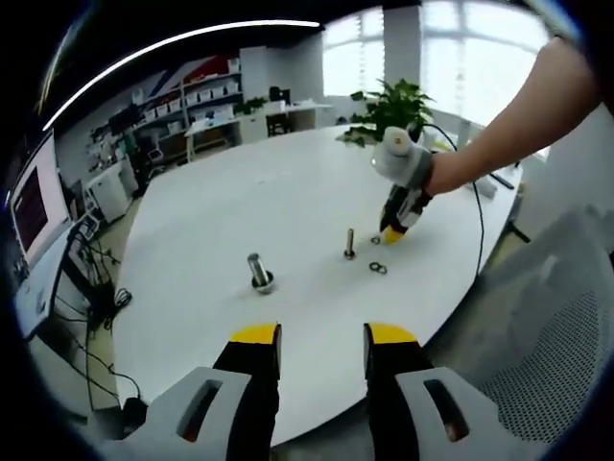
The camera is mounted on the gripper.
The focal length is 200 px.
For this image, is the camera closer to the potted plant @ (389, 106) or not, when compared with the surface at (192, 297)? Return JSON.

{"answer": false}

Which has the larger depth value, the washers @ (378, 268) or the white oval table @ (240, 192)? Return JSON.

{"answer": "white oval table"}

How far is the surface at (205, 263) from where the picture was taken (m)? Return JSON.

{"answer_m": 0.350}

